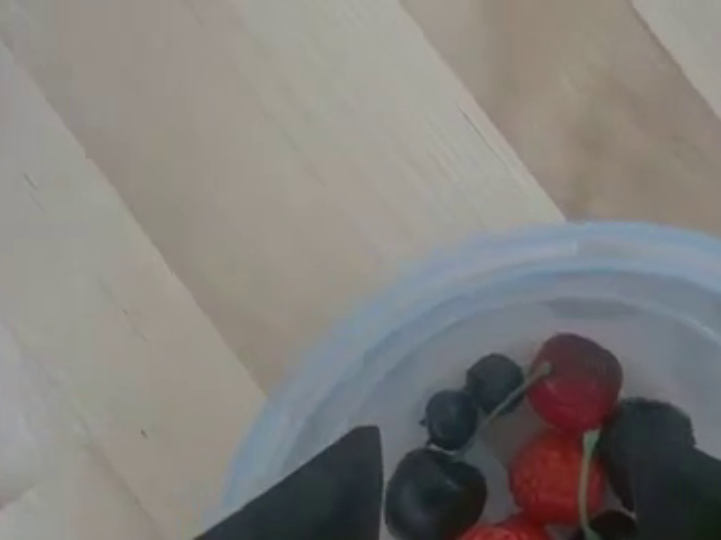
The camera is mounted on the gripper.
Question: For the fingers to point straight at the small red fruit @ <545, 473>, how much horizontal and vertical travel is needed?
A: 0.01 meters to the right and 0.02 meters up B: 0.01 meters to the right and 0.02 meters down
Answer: B

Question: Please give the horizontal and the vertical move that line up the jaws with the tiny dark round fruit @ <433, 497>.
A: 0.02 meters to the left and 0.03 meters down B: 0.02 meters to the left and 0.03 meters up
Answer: A

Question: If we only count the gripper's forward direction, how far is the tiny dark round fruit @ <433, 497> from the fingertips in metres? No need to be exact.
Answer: 0.03 meters.

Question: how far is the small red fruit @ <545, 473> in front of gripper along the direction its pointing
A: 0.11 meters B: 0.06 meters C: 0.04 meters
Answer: C

